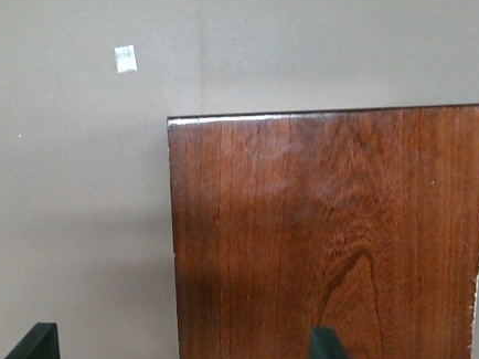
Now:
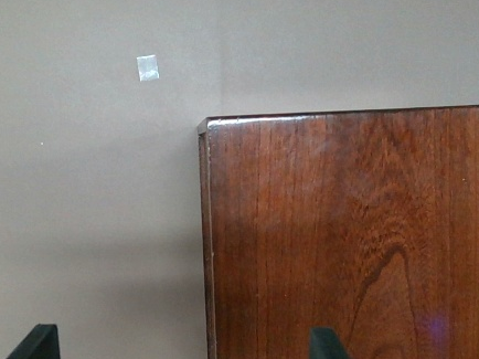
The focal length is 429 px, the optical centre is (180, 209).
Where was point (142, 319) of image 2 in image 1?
[122, 311]
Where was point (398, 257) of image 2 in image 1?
[364, 261]
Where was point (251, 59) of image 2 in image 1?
[231, 49]
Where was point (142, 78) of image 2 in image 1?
[120, 70]
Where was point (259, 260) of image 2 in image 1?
[221, 261]
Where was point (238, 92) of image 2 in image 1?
[218, 84]
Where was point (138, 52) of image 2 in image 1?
[116, 43]
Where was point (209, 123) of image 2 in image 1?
[169, 122]
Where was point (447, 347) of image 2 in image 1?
[413, 351]
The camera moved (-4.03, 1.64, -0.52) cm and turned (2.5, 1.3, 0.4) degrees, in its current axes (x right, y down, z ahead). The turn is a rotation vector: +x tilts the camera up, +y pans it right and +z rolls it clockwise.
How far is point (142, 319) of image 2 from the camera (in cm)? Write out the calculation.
In image 1: (122, 311)
Lens distortion: small
Without the rotation = (122, 311) rotated by (-2.5, -1.3, -0.4) degrees = (112, 332)
Shift in x = 112 − 142 = -30 px
Pixels from centre = 112 − 180 = -68 px
Depth = (focal length × move right − pixels from centre × move ahead) ÷ shift = (429 × (-4.03) − (-68) × (-0.52)) ÷ (-30) = (-1728.87 − 35.36) ÷ (-30) = -1764.23 ÷ (-30) = 58.8 cm
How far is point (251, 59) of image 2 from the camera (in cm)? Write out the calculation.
In image 1: (231, 49)
Lens distortion: small
Without the rotation = (231, 49) rotated by (-2.5, -1.3, -0.4) degrees = (219, 70)
Shift in x = 219 − 251 = -32 px
Pixels from centre = 219 − 180 = 39 px
Depth = (focal length × move right − pixels from centre × move ahead) ÷ shift = (429 × (-4.03) − 39 × (-0.52)) ÷ (-32) = (-1728.87 − (-20.28)) ÷ (-32) = -1708.59 ÷ (-32) = 53.4 cm
